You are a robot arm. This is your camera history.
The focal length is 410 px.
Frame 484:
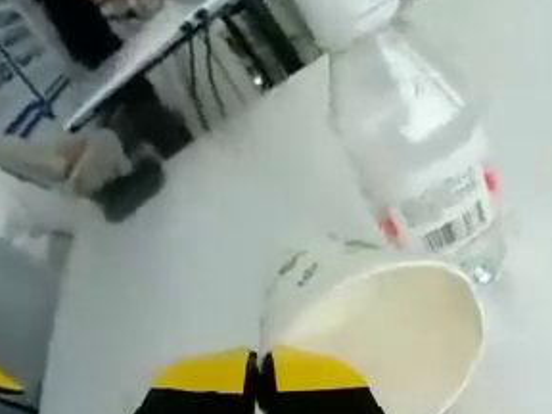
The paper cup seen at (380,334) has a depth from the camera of 10.9 centimetres.
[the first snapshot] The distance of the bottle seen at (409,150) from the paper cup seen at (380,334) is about 6.0 centimetres.
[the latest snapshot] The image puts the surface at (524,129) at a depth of 25.6 centimetres.
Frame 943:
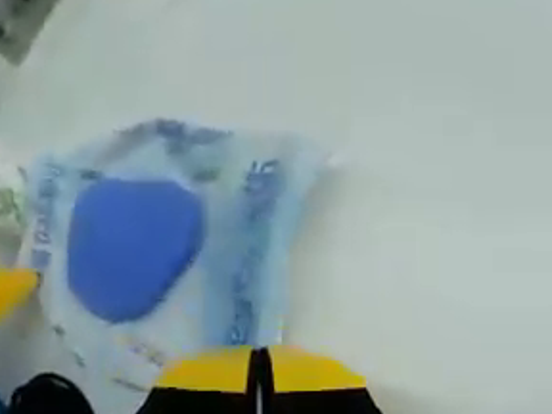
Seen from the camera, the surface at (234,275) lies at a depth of 14.6 centimetres.
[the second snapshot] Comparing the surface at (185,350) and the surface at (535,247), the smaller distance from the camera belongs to the surface at (535,247).
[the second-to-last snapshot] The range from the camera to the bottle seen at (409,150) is 12.9 centimetres.
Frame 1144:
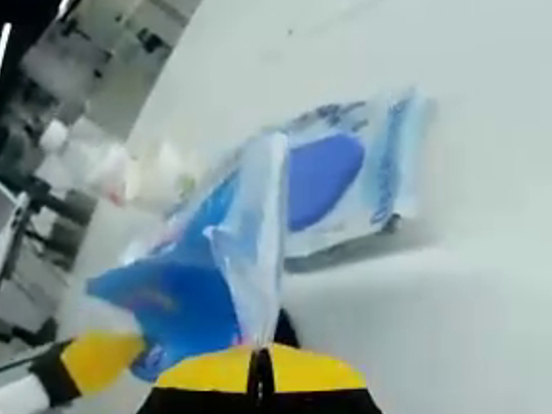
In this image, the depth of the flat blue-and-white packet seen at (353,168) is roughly 27.1 centimetres.
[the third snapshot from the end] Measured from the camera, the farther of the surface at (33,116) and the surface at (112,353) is the surface at (33,116).
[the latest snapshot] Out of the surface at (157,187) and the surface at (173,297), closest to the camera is the surface at (173,297).
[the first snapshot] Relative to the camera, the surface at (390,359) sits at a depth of 11.2 centimetres.
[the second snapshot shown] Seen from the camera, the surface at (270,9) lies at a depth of 22.3 centimetres.
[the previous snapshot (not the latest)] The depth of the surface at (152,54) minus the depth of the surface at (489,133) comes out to 16.4 centimetres.
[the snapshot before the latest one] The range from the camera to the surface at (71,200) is 23.9 centimetres.
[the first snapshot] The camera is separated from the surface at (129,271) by 40.6 centimetres.
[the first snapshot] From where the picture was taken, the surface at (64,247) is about 84.3 centimetres away.
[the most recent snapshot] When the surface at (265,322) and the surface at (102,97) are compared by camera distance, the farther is the surface at (102,97).
